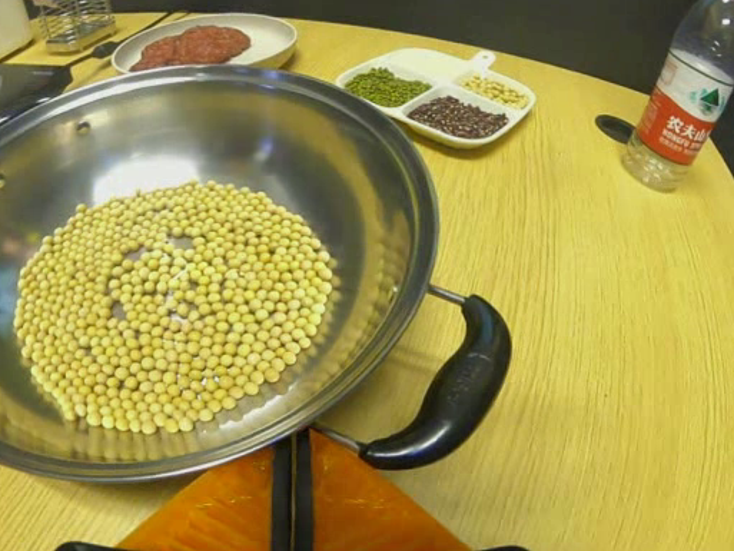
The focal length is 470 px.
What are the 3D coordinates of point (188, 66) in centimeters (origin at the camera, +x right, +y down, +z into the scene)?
(-11.0, -15.0, 24.6)

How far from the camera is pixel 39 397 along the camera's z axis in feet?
0.54

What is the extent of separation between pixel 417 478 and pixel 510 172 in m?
0.26

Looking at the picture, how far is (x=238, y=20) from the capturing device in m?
0.47

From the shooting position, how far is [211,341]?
0.671 feet

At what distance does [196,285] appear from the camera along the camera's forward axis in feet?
0.73

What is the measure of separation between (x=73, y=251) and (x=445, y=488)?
0.24 m

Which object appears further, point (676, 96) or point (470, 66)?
point (470, 66)

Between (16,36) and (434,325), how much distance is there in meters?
0.73

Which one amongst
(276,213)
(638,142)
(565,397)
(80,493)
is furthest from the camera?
(638,142)

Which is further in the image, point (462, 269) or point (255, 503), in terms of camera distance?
point (462, 269)

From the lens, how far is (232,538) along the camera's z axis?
84mm

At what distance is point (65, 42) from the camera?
0.43 meters

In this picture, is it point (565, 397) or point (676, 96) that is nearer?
point (565, 397)

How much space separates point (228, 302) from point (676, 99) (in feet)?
1.22

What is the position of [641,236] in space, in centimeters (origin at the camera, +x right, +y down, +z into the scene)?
(20.8, -2.8, 30.1)

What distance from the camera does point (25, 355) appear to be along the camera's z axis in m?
0.18

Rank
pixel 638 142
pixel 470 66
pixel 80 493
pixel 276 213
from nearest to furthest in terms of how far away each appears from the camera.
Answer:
pixel 80 493 → pixel 276 213 → pixel 638 142 → pixel 470 66

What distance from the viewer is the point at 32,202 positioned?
223 mm

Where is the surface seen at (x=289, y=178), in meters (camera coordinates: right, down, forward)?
(-0.045, -0.064, 0.260)

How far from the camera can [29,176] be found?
220 mm

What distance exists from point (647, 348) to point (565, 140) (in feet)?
0.78

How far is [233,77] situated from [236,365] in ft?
0.63
